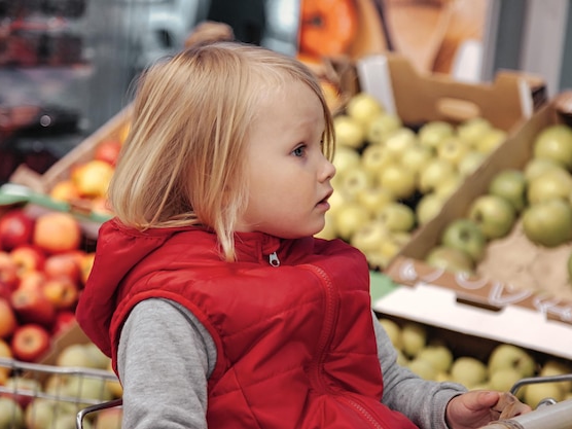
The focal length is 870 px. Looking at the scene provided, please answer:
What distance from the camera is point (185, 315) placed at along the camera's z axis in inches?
42.1

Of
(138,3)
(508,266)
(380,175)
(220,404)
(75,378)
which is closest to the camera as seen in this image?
(220,404)

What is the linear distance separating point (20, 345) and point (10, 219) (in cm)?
55

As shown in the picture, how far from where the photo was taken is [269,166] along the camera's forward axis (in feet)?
3.70

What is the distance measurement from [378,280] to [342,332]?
1064 millimetres

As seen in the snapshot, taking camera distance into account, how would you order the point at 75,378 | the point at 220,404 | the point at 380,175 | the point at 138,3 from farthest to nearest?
the point at 138,3 → the point at 380,175 → the point at 75,378 → the point at 220,404

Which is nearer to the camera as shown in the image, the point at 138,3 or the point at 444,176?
the point at 444,176

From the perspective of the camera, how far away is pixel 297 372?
112 cm

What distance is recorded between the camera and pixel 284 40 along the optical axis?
5.17 m

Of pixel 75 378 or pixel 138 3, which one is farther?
pixel 138 3

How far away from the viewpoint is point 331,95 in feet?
11.5

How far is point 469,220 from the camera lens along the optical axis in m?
2.75

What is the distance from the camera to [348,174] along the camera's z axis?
10.2ft

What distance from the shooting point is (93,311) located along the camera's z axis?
117cm

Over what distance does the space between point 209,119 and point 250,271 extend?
0.20 metres

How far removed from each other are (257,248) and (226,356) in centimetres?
17

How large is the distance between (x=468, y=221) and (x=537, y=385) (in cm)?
76

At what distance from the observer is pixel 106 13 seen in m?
4.17

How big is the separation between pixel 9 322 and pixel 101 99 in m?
2.06

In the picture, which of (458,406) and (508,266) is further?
(508,266)

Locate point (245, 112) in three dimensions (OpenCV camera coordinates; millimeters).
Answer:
(-52, -131, 1123)

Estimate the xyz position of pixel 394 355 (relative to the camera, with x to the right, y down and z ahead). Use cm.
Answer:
(17, 22, 136)

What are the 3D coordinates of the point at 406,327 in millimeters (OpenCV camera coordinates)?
(312, 292, 2249)
